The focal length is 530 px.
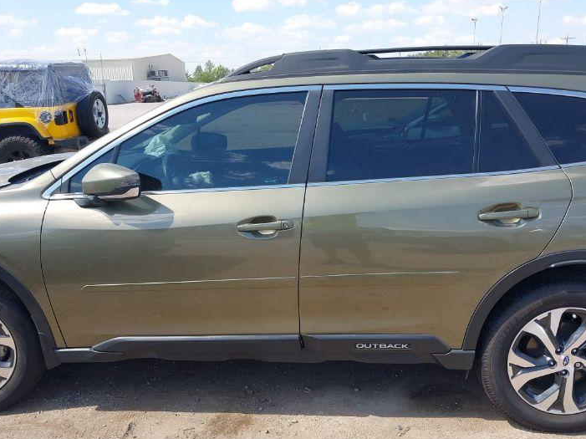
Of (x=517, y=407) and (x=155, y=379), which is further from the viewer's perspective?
(x=155, y=379)

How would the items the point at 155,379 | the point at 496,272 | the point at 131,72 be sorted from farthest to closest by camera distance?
the point at 131,72 → the point at 155,379 → the point at 496,272

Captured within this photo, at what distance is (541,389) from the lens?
2.73 m

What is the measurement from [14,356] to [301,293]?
1.61m

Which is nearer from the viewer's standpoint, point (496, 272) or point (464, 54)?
point (496, 272)

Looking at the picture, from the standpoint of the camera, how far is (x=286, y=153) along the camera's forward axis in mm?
2710

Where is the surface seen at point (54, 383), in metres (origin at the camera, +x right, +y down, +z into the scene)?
(-1.47, 1.01, 3.31)

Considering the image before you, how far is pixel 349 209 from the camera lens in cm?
255

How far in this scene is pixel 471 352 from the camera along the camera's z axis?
2.68m

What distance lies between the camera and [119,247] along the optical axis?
265 centimetres

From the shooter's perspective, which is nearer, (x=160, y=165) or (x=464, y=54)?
(x=160, y=165)

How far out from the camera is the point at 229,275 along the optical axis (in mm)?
2631

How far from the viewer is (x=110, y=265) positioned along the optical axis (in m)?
2.66

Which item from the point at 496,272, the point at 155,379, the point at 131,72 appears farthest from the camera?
the point at 131,72

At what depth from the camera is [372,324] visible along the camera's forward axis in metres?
2.67

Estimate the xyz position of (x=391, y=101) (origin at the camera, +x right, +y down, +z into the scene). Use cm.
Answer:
(51, -61, 272)

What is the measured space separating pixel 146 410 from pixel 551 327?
221 centimetres

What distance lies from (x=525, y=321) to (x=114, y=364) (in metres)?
2.55

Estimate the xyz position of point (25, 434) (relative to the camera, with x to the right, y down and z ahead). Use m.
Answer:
(-1.41, 1.14, 2.83)

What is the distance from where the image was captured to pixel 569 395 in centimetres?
264

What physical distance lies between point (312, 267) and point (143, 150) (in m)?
1.08

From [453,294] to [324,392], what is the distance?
1.04m

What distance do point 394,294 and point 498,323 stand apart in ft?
1.80
